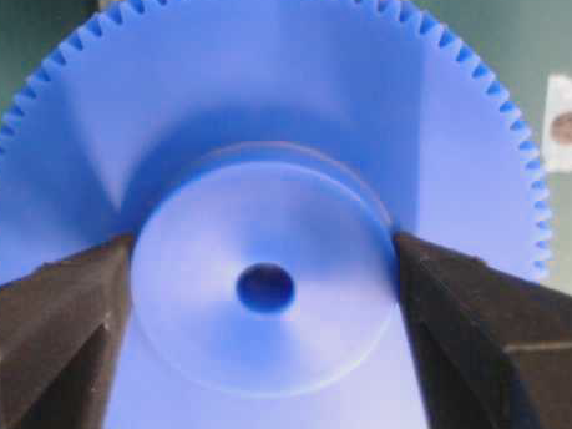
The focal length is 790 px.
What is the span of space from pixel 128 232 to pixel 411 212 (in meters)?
0.059

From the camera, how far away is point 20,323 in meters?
0.107

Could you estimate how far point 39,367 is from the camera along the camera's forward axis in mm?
109

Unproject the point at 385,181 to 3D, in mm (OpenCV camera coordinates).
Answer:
(20, -7, 162)

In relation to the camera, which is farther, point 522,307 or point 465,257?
point 465,257

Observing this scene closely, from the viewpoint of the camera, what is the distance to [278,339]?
15.6cm

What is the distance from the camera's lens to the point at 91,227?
166mm

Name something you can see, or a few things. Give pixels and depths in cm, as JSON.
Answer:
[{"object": "small gear", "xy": [277, 96], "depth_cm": 15.6}]

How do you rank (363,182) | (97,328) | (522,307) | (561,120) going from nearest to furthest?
(522,307) → (97,328) → (363,182) → (561,120)

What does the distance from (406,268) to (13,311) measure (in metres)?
0.072

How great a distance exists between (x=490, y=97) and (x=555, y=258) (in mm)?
139

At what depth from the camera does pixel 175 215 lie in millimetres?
148

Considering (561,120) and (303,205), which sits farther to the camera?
(561,120)

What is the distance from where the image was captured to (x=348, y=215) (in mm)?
148

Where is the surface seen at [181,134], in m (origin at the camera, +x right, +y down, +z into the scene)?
(-0.021, -0.016, 0.158)

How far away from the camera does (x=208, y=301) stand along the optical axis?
0.152m

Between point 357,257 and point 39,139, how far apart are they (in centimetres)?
6.8

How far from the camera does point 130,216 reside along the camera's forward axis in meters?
0.164
